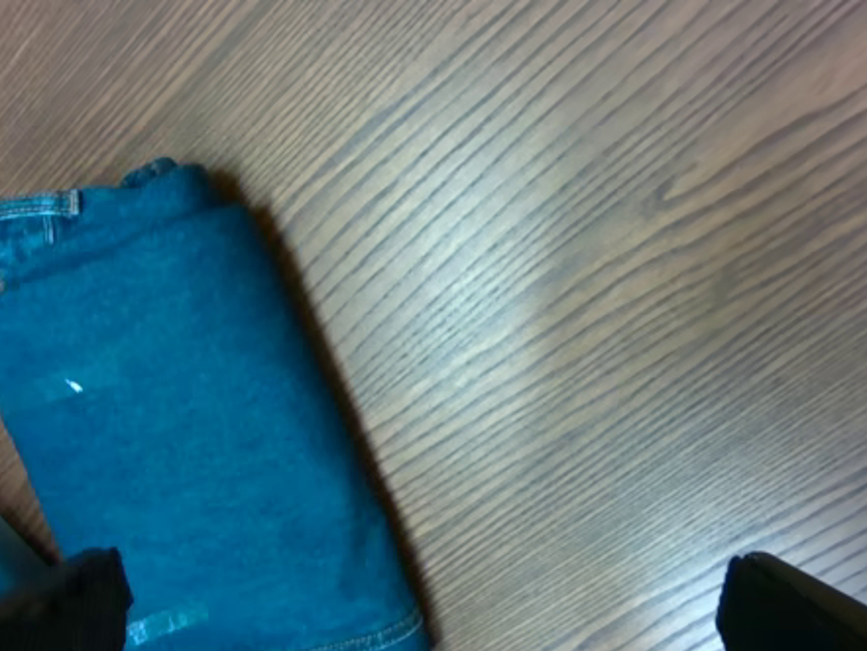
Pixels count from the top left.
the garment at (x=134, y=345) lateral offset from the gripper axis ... left 14.2 cm
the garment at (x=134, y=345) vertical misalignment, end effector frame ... down 5.5 cm
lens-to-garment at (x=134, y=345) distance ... 31.1 cm
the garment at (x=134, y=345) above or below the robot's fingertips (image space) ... above
